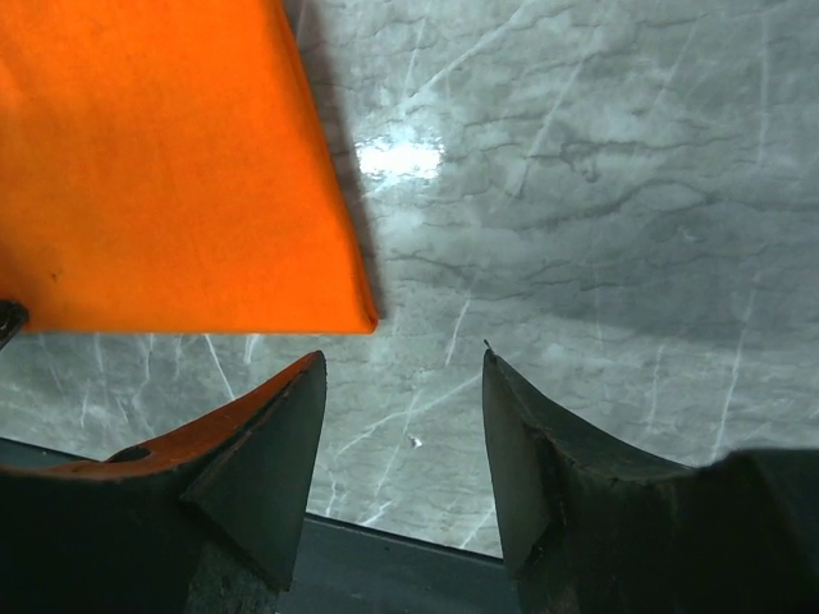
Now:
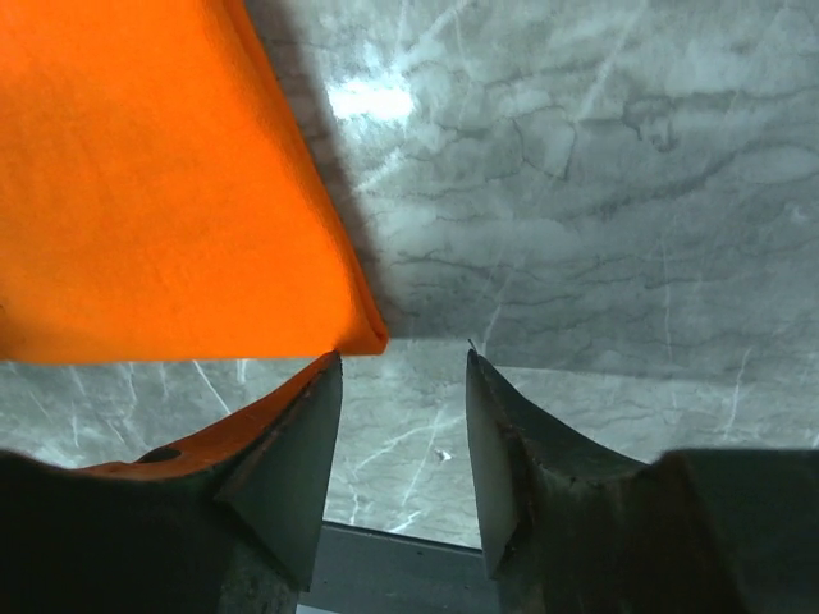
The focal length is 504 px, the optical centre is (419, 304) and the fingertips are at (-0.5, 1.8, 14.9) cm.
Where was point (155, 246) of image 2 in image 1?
[200, 228]
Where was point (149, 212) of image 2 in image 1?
[200, 200]
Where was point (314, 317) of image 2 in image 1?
[319, 298]
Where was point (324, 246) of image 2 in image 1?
[334, 237]
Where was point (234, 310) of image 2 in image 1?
[254, 289]
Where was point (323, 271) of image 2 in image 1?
[331, 259]
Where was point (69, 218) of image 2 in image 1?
[135, 200]
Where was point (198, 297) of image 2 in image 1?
[227, 274]
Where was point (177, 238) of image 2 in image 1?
[218, 222]
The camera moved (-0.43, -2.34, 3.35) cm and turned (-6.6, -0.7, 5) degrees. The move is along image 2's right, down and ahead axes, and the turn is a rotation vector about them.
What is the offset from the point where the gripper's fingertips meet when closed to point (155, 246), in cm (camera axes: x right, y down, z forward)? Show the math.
In image 1: (200, 228)
Lens distortion: small
Without the rotation = (200, 228) rotated by (6.6, 0.7, -5) degrees = (194, 188)
Parallax in y = 188 - 246 = -58 px
Pixels from centre = 188 - 304 = -116 px
Depth = (focal length * move down - pixels from centre * move ahead) / parallax = (504 * (-2.34) - (-116) * 3.35) / (-58) = (-1179.36 - (-388.6)) / (-58) = -790.76 / (-58) = 13.6 cm
Right of the camera = (x - centre x) * depth / focal length = (155 - 419) * 13.6 / 504 = -7.1 cm
Down from the camera = (y - centre y) * depth / focal length = (246 - 304) * 13.6 / 504 = -1.6 cm
From the fingertips = (right, down, depth) - fingertips = (-7.1, -1.6, 13.6) - (-0.5, 1.8, 14.9) = (-6.6, -3.4, -1.3) cm
Between the fingers? no
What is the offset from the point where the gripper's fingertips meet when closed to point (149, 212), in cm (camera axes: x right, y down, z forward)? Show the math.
In image 1: (200, 200)
Lens distortion: small
Without the rotation = (200, 200) rotated by (6.6, 0.7, -5) degrees = (190, 159)
Parallax in y = 159 - 212 = -53 px
Pixels from centre = 159 - 304 = -145 px
Depth = (focal length * move down - pixels from centre * move ahead) / parallax = (504 * (-2.34) - (-145) * 3.35) / (-53) = (-1179.36 - (-485.75)) / (-53) = -693.61 / (-53) = 13.1 cm
Right of the camera = (x - centre x) * depth / focal length = (149 - 419) * 13.1 / 504 = -7.0 cm
Down from the camera = (y - centre y) * depth / focal length = (212 - 304) * 13.1 / 504 = -2.4 cm
From the fingertips = (right, down, depth) - fingertips = (-7.0, -2.4, 13.1) - (-0.5, 1.8, 14.9) = (-6.5, -4.2, -1.8) cm
Between the fingers? no
